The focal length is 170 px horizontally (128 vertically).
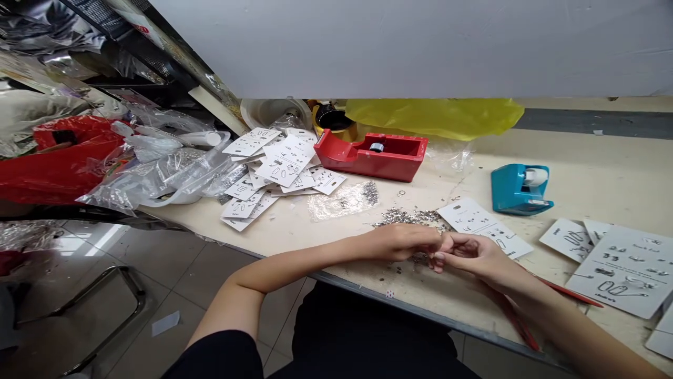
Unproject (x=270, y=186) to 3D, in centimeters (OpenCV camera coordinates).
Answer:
(-16.5, -0.8, 39.2)

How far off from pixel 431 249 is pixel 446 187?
0.190 meters

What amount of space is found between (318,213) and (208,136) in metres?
0.350

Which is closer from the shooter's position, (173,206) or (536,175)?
(536,175)

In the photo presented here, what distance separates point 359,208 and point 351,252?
5.00 inches

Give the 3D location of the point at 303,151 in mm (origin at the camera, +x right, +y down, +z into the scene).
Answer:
(-80, -107, 357)

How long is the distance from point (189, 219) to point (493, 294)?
62.0cm

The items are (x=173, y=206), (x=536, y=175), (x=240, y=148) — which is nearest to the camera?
(x=536, y=175)

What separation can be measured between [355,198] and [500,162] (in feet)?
1.053

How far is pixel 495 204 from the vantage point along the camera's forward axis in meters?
0.301

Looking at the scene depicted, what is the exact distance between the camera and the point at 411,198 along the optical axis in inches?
13.39

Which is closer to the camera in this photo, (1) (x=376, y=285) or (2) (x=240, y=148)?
(1) (x=376, y=285)

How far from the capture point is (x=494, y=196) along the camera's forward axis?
310 millimetres

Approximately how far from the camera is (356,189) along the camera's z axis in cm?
36.6

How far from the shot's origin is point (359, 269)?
29.0cm

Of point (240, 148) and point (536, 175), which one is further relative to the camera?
point (240, 148)

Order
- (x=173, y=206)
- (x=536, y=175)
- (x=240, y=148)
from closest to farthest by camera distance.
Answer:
1. (x=536, y=175)
2. (x=240, y=148)
3. (x=173, y=206)

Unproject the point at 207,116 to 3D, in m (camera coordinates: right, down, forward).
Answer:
(-0.339, -0.247, 0.423)

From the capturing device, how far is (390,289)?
27.2 centimetres

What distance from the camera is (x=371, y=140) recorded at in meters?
0.317

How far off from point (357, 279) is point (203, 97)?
54.9 centimetres

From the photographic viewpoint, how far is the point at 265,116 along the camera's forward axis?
0.450 meters

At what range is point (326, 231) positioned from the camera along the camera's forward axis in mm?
336
